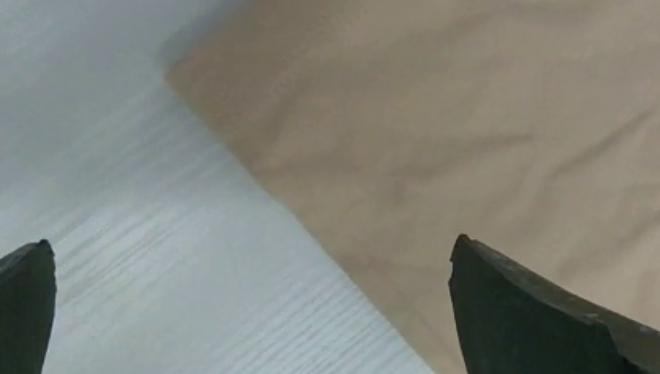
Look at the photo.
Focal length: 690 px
[request] I'd like to know which is nearer the camera: the surface at column 515, row 282 or the surface at column 436, row 262. Answer in JSON.
[reply] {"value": "surface at column 515, row 282"}
[request] Please report the distance between the lens and the surface at column 385, row 222. I need it in meters. Answer in JSON.
[reply] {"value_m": 0.212}
[request] which is deeper the surface at column 40, row 309 or the surface at column 360, row 371
Answer in JSON.
[reply] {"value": "surface at column 360, row 371"}
[request] The surface at column 320, row 303 is how far from the camera? I need it in meters. Answer in JSON.
[reply] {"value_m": 0.215}
[request] how far away is the surface at column 477, row 358 from the camera in this shot
I need it in meters. Answer in JSON.
[reply] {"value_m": 0.135}
